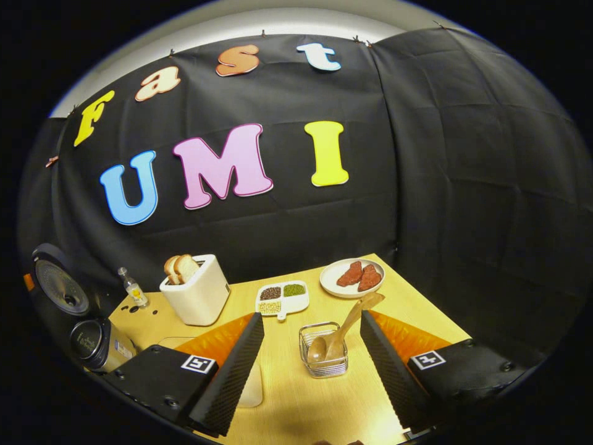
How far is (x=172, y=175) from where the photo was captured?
0.651 m

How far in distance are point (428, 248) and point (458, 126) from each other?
67.5 cm

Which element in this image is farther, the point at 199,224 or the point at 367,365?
the point at 199,224

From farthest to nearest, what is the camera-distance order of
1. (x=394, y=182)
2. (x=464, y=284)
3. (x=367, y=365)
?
(x=394, y=182) → (x=464, y=284) → (x=367, y=365)

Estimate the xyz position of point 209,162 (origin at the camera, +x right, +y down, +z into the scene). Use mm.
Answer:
(-336, -260, 681)

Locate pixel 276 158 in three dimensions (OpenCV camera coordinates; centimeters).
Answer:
(-8.2, -28.6, 74.5)

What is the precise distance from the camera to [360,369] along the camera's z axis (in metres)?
0.263

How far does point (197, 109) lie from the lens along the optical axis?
607 millimetres

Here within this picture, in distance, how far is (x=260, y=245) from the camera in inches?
31.51

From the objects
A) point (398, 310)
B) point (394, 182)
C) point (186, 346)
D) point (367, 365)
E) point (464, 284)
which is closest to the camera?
point (186, 346)

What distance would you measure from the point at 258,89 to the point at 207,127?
28.5 cm

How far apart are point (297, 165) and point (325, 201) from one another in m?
0.207

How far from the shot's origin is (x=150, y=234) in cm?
66.9

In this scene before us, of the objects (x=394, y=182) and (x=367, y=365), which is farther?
(x=394, y=182)

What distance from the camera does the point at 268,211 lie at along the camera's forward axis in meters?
0.781

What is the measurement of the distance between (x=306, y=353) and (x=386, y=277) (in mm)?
394

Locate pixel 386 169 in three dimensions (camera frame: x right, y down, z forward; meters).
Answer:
(0.443, -0.304, 0.877)

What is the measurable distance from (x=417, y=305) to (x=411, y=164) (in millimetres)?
740

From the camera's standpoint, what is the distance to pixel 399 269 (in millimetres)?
982

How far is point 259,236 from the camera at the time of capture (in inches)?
31.19

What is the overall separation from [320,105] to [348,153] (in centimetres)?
28.8

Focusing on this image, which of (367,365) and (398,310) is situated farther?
(398,310)

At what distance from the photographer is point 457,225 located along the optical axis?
648mm
